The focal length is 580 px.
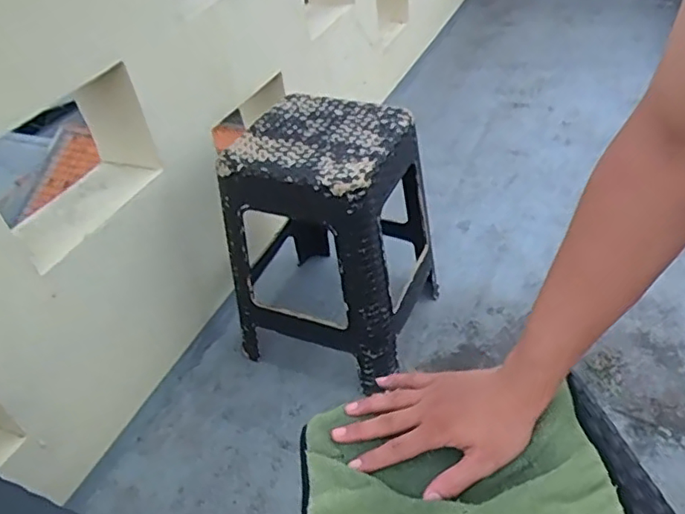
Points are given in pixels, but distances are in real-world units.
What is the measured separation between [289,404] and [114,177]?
0.531m

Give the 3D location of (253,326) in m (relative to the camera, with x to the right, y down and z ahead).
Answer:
(-0.183, 0.143, 1.209)

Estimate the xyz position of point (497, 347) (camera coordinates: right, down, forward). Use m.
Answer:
(0.333, 0.193, 1.229)

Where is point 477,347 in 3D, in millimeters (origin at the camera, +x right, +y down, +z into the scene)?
(288, 192, 1227)

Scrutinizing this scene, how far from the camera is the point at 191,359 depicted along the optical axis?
1.260 m

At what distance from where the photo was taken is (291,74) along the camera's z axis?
5.276ft

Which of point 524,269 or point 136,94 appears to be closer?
point 136,94

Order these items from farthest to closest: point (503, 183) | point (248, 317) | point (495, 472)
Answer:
point (503, 183) > point (248, 317) > point (495, 472)

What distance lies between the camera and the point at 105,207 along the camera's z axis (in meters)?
0.974

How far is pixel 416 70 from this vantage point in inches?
92.35

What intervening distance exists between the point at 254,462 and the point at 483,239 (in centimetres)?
79.6

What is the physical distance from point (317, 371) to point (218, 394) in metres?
0.205

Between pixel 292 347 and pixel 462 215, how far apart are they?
63.4cm

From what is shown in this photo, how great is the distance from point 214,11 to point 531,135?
1.119 meters

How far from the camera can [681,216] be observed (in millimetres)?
400

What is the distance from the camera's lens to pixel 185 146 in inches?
59.42

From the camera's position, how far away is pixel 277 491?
101.7 centimetres

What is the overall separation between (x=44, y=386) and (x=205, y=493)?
13.04 inches

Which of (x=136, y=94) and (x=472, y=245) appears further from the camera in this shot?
(x=472, y=245)

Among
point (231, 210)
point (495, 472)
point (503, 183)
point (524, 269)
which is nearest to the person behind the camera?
point (495, 472)

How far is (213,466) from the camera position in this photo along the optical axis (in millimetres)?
1066

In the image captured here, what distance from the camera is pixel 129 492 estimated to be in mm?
1039

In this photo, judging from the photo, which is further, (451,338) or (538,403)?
(451,338)
